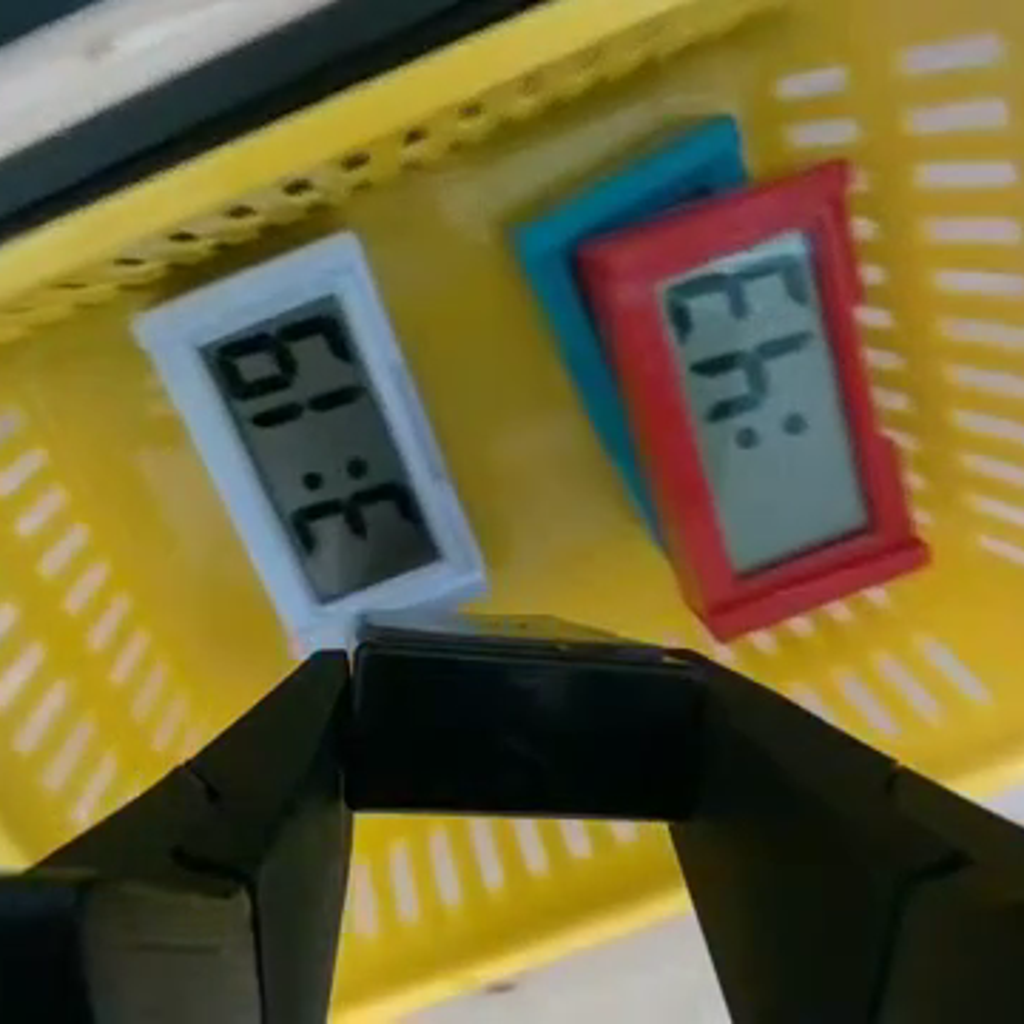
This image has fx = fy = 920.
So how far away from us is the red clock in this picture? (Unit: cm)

In camera coordinates, the red clock has a depth of 12.6 cm.

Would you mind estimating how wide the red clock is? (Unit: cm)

The width of the red clock is 3.3 cm.

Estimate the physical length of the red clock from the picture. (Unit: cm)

A ruler laid along the red clock would read about 6.1 cm.

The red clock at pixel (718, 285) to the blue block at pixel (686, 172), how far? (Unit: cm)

The red clock at pixel (718, 285) and the blue block at pixel (686, 172) are 1.8 cm apart.

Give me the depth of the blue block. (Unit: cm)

From the viewpoint of this photo, the blue block is 13.1 cm away.

